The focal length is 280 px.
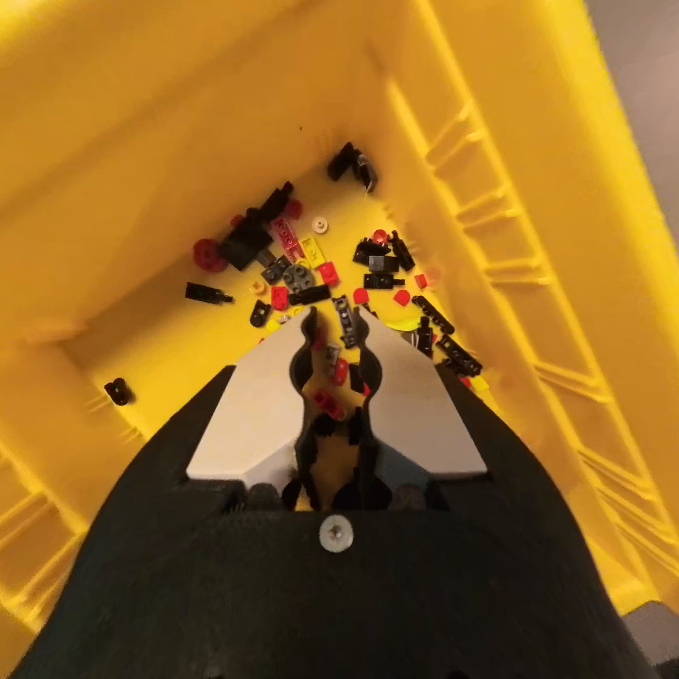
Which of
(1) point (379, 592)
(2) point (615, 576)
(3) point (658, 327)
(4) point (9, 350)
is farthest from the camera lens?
(2) point (615, 576)

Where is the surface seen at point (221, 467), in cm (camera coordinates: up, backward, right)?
(-2.9, -6.4, -2.7)

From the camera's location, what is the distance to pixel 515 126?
0.069 m

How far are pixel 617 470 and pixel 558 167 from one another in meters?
0.118

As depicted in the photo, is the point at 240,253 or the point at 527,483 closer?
the point at 527,483

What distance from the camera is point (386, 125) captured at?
0.109 meters

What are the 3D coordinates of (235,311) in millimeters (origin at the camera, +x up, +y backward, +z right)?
(15, -154, -56)

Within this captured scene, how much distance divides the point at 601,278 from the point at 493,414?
0.044 meters

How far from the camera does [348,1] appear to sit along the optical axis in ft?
0.249

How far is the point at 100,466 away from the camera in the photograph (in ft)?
0.449

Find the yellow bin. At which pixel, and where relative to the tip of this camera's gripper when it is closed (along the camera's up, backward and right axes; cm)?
(477, 147), offset (3.9, 7.2, 3.9)

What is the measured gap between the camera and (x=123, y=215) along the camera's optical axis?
0.326ft

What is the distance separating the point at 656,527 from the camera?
11.2 cm

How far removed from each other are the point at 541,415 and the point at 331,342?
0.360 ft

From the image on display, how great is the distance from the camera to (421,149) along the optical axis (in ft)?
0.330

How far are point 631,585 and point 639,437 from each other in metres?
0.125

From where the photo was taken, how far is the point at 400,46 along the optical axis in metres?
0.083

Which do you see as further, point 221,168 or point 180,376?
point 180,376
